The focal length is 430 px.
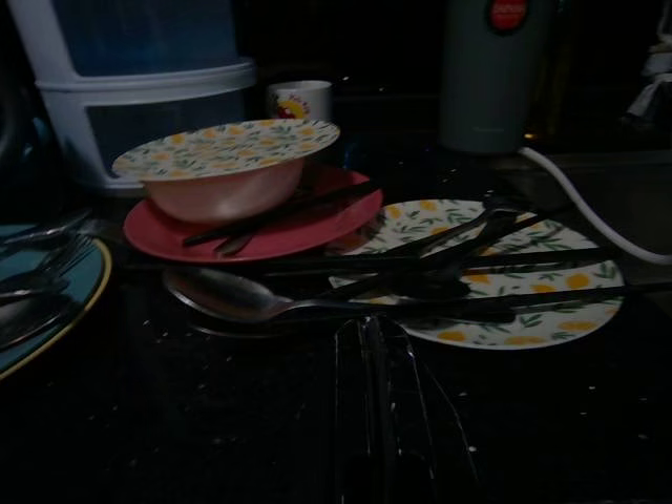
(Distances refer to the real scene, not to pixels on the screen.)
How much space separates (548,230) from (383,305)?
0.558 feet

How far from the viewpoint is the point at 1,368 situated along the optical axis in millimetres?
199

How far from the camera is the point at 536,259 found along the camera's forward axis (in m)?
0.292

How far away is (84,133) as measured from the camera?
0.416 metres

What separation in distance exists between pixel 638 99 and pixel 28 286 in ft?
2.334

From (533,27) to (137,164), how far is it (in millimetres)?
428

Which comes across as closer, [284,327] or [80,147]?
[284,327]

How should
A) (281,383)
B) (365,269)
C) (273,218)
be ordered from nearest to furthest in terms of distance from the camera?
1. (281,383)
2. (365,269)
3. (273,218)

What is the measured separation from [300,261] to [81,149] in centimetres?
29.3

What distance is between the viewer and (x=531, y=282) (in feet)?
0.906

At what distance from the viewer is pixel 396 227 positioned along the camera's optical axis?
35.8 cm

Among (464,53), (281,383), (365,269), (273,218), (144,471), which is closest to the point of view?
(144,471)

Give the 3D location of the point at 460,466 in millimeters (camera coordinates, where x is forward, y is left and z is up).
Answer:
(64, -18, -32)

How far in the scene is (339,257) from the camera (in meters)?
0.287

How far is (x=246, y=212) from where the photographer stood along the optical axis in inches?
13.07

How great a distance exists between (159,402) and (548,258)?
0.255 m

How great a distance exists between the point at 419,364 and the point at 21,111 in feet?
1.302

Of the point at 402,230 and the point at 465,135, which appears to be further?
the point at 465,135

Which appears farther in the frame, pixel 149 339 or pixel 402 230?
pixel 402 230

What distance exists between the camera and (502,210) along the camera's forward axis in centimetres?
35.9

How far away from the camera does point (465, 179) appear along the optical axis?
0.463 meters

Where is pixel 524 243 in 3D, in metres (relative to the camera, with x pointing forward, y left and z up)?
(0.325, -0.140, 0.006)

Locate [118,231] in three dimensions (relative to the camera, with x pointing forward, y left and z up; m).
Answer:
(0.317, 0.165, 0.014)
